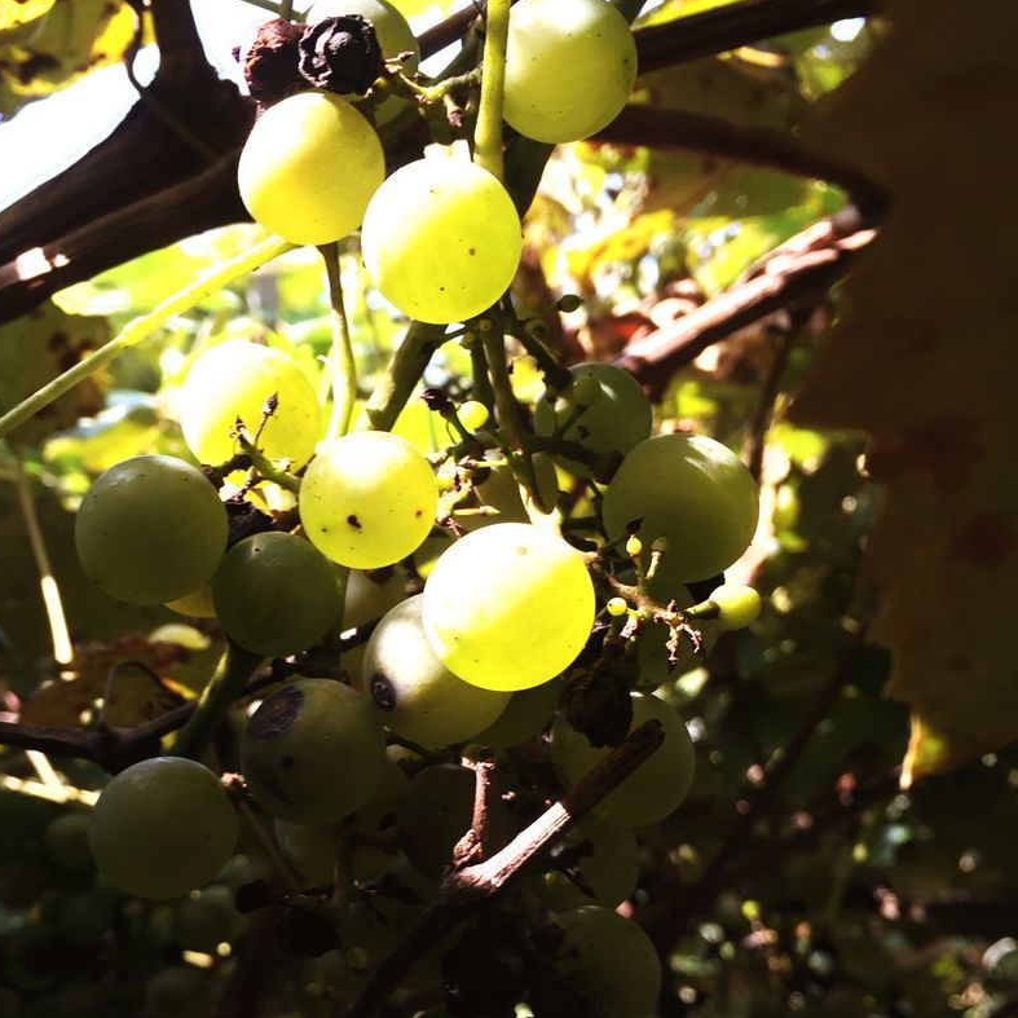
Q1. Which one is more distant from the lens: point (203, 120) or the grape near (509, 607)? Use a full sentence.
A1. Of point (203, 120) and the grape near (509, 607), the more remote from the camera is point (203, 120).

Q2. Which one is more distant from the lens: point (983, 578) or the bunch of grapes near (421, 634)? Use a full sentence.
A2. Of point (983, 578) and the bunch of grapes near (421, 634), the more remote from the camera is the bunch of grapes near (421, 634).

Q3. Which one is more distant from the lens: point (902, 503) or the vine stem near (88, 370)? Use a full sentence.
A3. Of point (902, 503) and the vine stem near (88, 370), the more remote from the camera is the vine stem near (88, 370).

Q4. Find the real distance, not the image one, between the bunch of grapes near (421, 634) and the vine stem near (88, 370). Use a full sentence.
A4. The bunch of grapes near (421, 634) and the vine stem near (88, 370) are 56 mm apart.

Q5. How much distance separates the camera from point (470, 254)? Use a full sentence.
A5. The range from the camera to point (470, 254) is 169 mm.

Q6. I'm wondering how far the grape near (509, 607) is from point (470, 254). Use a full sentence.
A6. The estimated distance from the grape near (509, 607) to point (470, 254) is 36 mm.

